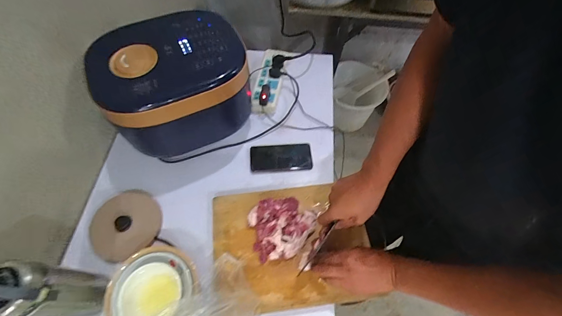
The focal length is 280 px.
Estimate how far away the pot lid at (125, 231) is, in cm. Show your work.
Opposite edges: (91, 245), (159, 204)
True size: about 18.4 cm
Size in pixels = sqrt((159 - 91)^2 + (245 - 204)^2) = 79 px
Distance = focal length * true size / size in pixels = 280 * 18.4 / 79 = 65.2 cm
